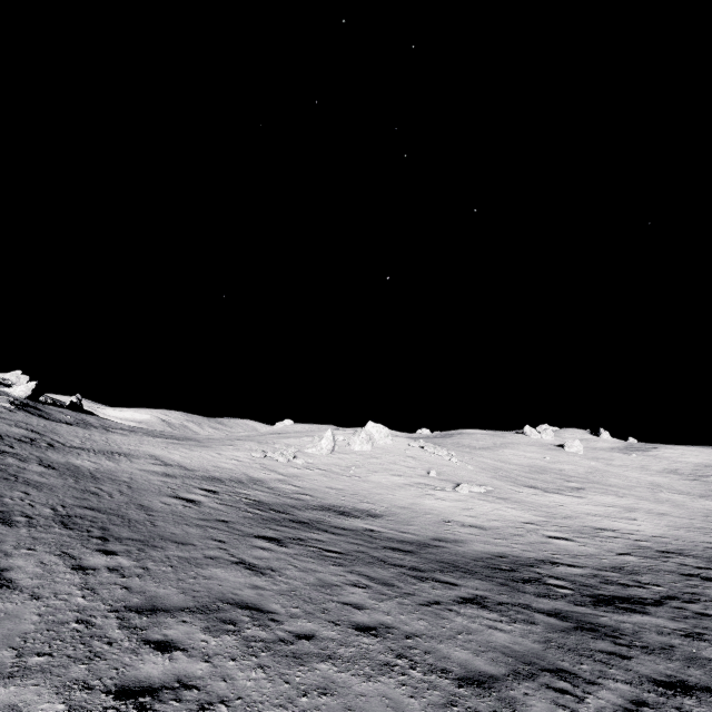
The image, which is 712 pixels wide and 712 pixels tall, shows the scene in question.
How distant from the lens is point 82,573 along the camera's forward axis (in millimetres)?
7133

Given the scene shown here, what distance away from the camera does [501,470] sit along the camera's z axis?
40625 mm

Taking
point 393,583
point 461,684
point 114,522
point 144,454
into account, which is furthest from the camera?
point 144,454

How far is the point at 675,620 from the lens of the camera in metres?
10.4

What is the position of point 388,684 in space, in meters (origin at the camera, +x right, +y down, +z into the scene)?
(0.50, 5.05, 5.47)

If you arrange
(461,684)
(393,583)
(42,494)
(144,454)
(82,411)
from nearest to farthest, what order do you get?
(461,684) → (393,583) → (42,494) → (144,454) → (82,411)

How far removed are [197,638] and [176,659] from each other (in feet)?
2.03

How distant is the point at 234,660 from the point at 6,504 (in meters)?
9.38

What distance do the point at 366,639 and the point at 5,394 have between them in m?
44.2

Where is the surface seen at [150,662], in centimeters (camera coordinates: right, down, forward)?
(-286, 428, 497)

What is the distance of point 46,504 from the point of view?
1080cm

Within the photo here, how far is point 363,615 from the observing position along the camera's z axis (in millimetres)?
7645

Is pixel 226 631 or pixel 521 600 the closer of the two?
pixel 226 631

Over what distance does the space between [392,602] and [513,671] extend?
116 inches

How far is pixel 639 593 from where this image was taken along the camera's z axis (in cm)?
1259

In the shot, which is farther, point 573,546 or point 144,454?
point 144,454

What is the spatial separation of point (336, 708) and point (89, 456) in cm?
2174

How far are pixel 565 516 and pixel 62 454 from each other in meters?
32.4

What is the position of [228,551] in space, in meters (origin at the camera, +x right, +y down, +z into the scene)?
(-3.61, 5.54, 10.09)

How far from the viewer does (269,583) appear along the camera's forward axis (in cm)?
839

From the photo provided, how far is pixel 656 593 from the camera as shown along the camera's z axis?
41.8 ft

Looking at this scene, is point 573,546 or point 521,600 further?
point 573,546

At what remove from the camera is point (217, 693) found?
462 cm
